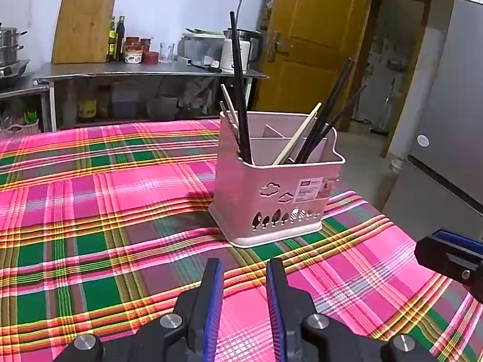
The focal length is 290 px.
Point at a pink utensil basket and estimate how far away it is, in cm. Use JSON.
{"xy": [262, 202], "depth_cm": 32.3}
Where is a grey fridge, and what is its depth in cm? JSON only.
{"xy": [482, 111], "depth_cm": 77.1}
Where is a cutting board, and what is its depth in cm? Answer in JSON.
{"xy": [84, 17], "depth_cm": 112.4}
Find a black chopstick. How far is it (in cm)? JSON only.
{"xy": [241, 111], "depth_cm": 27.1}
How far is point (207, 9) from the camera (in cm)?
150.1
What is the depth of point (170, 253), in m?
0.312
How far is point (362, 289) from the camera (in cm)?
31.5
